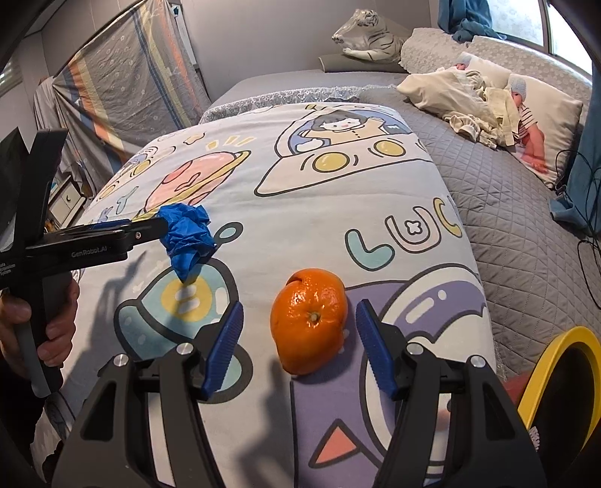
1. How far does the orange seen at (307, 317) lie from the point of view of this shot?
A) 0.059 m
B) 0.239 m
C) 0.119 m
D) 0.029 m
C)
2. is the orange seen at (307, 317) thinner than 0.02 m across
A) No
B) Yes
A)
